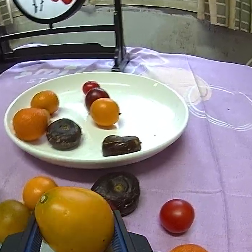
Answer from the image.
Operator: Quick one: the white plate at pixel [161, 108] or the orange-yellow tomato at pixel [74, 221], which is farther out from the camera?
Robot: The white plate is the farther one.
Operator: What is the true 3D distance from the orange-yellow tomato at pixel [74, 221] to the white plate at pixel [161, 108]?
Robot: About 27.2 cm.
Operator: Could you estimate how much farther point [205, 135] is from the camera than the small red tomato at pixel [177, 216]?
Robot: Just about 12.8 cm.
Operator: Find the real distance, not the image one, between point [9, 72] and point [205, 135].
Robot: Close to 51.7 cm.
Operator: I'm checking: point [222, 178] further than 50 cm from the camera?
Robot: Nope.
Operator: Depth ordering question: point [175, 249] in front of point [56, 207] relative to the camera?
Robot: Nope.
Operator: Looking at this photo, what's the depth of point [9, 72]?
Robot: Roughly 53.4 cm from the viewpoint.
